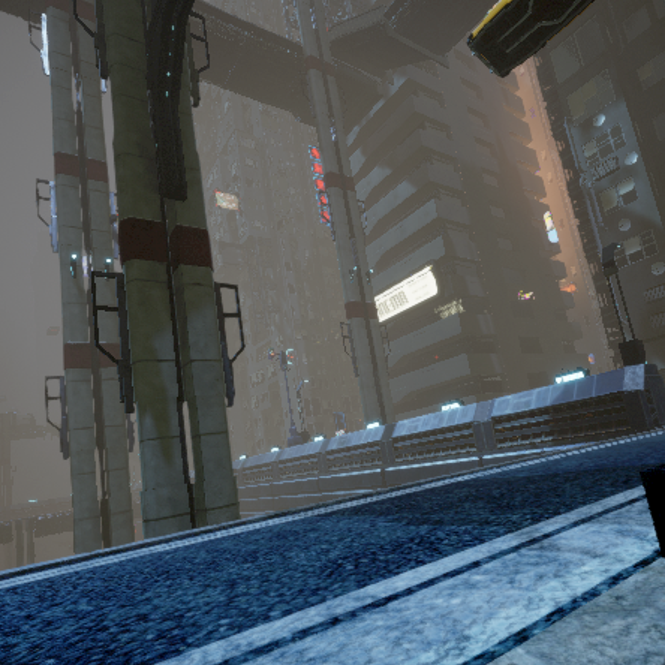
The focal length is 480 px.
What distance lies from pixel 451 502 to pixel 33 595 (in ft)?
9.99

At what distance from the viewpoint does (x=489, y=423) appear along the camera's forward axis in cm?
1849

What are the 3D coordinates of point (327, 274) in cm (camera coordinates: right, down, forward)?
(-64, -747, 6529)

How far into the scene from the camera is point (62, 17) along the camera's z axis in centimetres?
2513

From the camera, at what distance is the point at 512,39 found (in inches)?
541

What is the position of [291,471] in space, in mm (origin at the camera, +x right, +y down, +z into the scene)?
(-2685, 9181, 30877)

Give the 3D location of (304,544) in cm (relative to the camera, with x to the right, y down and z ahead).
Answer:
(-18, 139, 303)

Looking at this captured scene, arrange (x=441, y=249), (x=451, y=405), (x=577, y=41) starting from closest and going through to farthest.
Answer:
(x=451, y=405) < (x=577, y=41) < (x=441, y=249)

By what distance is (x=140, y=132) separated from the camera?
13.2m

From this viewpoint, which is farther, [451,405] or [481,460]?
[451,405]

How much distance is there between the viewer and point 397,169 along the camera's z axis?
40560 millimetres

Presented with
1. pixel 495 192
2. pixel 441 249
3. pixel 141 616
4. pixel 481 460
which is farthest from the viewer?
pixel 495 192

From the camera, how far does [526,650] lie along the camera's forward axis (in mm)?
980

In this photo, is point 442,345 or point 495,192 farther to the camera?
point 495,192

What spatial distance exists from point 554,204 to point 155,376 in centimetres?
5814

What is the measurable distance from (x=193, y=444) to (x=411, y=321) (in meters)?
30.1

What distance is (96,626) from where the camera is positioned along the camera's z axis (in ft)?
6.07

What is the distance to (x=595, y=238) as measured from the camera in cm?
2547

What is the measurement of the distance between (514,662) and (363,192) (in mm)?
44800

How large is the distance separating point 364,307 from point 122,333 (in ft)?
66.5

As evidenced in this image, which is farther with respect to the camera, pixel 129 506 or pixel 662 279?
pixel 662 279

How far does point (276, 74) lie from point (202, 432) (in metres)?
33.5

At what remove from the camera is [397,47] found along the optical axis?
33934 mm
